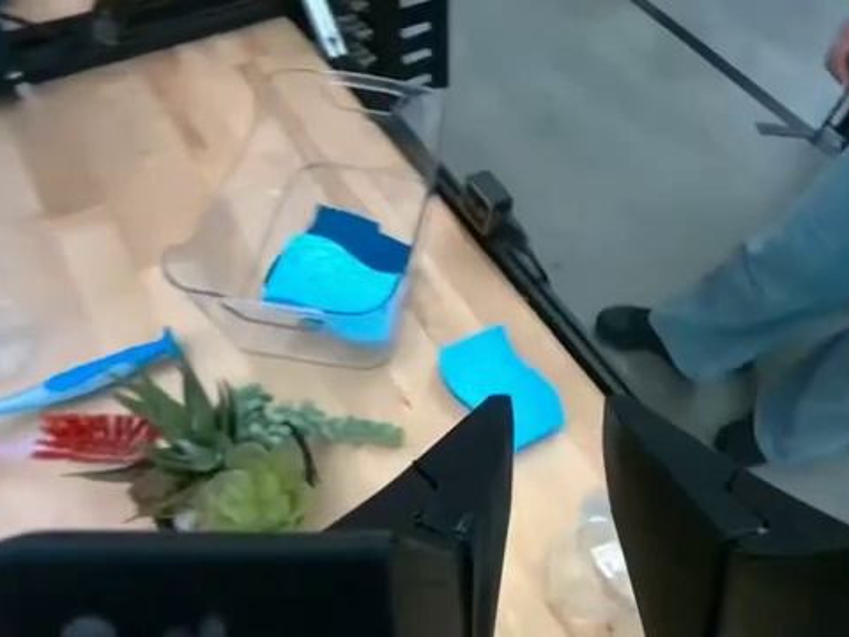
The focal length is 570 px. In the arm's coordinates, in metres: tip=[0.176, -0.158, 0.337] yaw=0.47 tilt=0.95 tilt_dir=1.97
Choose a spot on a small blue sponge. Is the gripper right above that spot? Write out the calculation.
Small blue sponge: at (485, 370)
Where the gripper would land: (473, 632)
Error right in the image ~ 0.003 m
Error up in the image ~ 0.197 m
Image right, in the arm's axes = (cos(yaw), sin(yaw)) = (cos(0.47), sin(0.47)) = (0.892, 0.453)
Image up, in the arm's axes = (-sin(yaw), cos(yaw)) = (-0.453, 0.892)
Move = error right * image right + error up * image up = 0.003 * (0.892, 0.453) + 0.197 * (-0.453, 0.892) = (-0.087, 0.177) m
Target = tip + move = (0.176, -0.158) + (-0.087, 0.177) = (0.089, 0.019) m
Distance to move = sqrt((-0.087)**2 + 0.177**2) = 0.197 m
Lined up (within 0.02 m)? 0.197 >= 0.02, so no
